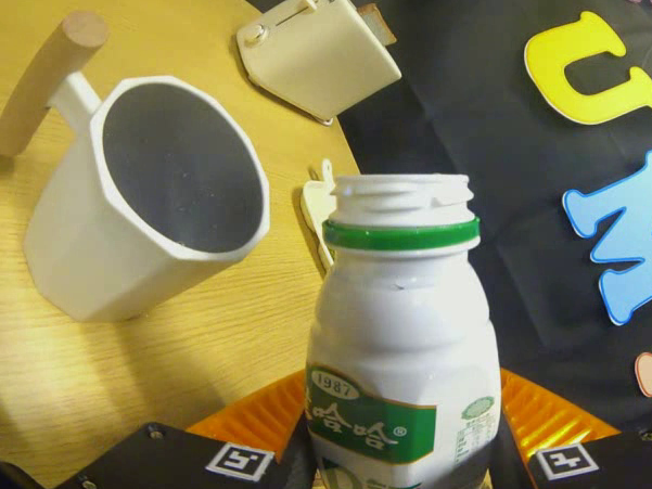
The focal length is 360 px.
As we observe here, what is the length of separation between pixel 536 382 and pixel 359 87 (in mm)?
760

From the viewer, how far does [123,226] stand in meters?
0.076

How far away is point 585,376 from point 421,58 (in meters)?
0.924

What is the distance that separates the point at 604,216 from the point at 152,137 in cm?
76.1

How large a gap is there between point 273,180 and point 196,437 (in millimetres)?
318

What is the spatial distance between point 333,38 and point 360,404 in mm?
413

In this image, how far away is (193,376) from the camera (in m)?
0.167

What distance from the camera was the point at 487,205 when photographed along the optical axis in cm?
65.6

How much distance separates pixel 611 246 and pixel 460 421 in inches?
28.27

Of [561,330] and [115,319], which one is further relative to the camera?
[561,330]

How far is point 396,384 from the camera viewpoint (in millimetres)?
76

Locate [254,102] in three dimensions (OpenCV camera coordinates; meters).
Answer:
(-0.100, -0.204, 0.418)

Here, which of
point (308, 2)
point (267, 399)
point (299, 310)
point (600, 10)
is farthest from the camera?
point (600, 10)

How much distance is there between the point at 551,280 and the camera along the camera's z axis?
608mm

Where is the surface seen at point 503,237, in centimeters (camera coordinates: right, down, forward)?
(35.2, -1.3, 64.6)

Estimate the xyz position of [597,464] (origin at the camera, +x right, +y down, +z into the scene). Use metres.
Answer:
(0.058, 0.062, 0.049)

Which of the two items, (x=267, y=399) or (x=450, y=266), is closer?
(x=450, y=266)

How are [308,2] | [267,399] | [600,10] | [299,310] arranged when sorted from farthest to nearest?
[600,10] > [308,2] > [299,310] > [267,399]

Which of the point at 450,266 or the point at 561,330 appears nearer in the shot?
the point at 450,266

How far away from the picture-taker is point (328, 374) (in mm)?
86

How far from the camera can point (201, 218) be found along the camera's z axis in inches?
5.58

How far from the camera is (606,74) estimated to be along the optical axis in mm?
520

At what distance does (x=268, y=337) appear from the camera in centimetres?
23.4
